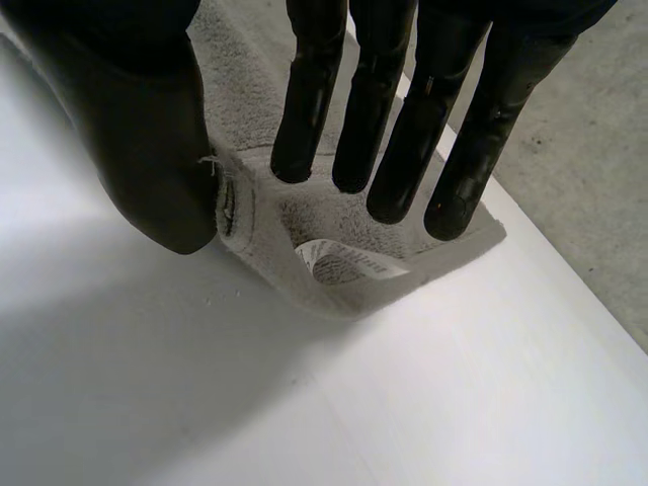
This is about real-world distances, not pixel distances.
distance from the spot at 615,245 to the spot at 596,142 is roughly fourteen centimetres
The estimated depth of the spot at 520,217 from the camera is fifty-six centimetres.
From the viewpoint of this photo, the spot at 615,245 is fifty-four centimetres away.
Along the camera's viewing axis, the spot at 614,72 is fifty-one centimetres out.
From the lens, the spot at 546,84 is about fifty-six centimetres away.
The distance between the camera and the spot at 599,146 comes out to fifty-three centimetres.
